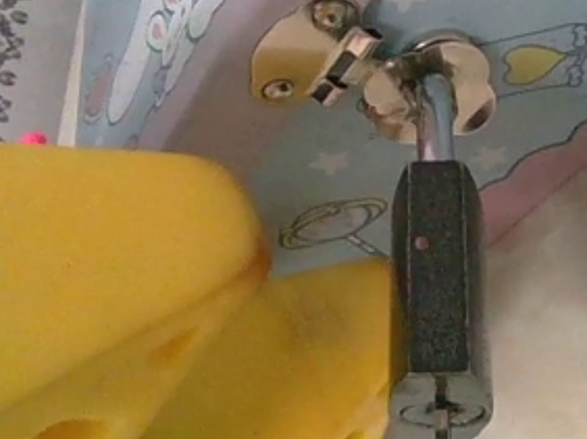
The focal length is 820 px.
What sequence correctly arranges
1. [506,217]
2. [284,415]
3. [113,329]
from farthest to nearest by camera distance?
[506,217], [284,415], [113,329]

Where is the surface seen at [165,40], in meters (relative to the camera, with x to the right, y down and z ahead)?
(-0.021, -0.030, 0.141)

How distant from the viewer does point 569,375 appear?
0.476 feet

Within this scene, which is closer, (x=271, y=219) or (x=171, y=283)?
(x=171, y=283)

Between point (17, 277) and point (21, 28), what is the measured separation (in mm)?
758

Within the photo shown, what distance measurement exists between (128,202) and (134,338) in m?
0.01

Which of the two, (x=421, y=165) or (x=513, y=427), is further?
(x=513, y=427)

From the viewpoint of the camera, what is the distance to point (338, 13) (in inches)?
4.38

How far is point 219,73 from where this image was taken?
121mm

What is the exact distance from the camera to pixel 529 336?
6.16 inches

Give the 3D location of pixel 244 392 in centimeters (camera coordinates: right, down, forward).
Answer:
(-0.8, 2.9, 14.1)

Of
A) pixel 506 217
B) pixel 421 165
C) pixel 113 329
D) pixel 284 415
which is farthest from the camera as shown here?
pixel 506 217

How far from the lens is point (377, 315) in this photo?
0.445 feet

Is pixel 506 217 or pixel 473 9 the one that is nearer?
pixel 473 9

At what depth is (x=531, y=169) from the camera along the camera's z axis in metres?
0.15

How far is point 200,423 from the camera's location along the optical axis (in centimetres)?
14.3

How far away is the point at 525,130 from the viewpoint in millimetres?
139

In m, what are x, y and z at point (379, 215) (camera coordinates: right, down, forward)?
(0.017, -0.001, 0.158)

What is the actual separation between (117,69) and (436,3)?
78mm

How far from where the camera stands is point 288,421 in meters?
0.14

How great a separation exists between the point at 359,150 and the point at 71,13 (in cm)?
71.9

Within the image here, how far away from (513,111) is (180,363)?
0.246 ft
